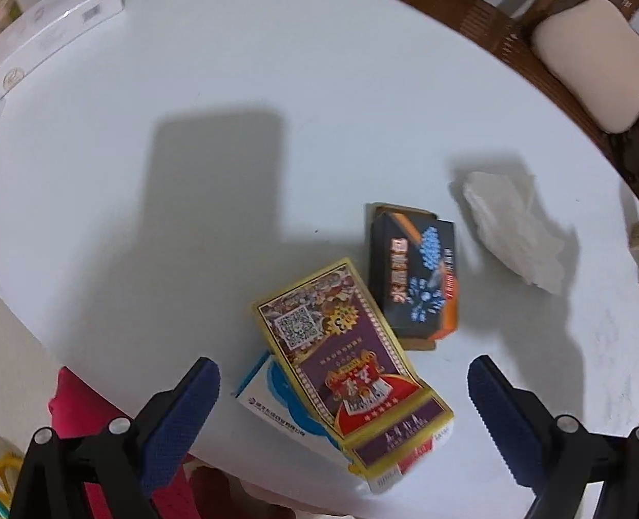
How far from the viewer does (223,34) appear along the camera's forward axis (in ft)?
0.761

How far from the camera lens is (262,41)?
235 millimetres

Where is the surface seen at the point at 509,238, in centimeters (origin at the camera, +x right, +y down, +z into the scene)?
(13.7, -1.6, 19.7)

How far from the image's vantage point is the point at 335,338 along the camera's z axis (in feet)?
0.514

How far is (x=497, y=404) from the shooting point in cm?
7.9

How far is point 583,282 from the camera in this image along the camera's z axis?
238 mm

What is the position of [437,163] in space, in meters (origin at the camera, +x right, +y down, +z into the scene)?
(0.095, -0.079, 0.234)

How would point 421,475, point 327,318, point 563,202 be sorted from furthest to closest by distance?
point 563,202, point 421,475, point 327,318

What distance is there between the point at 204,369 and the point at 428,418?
0.352 feet

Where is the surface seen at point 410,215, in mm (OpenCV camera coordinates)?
(57, -28, 192)

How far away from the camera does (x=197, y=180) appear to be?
204mm

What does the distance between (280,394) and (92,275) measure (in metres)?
0.155

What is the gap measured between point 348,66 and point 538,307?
0.271m

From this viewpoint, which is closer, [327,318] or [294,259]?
[327,318]

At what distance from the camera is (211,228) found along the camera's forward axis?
20.0 centimetres

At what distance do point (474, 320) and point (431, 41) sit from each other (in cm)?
29.2

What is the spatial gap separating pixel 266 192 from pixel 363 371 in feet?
0.430

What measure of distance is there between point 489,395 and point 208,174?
20.8 cm

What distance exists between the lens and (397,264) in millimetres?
184

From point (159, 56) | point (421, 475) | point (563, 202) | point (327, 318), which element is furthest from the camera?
point (563, 202)

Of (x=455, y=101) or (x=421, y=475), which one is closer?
(x=421, y=475)

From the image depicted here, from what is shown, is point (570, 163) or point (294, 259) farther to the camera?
point (570, 163)

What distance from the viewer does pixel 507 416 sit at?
0.238ft
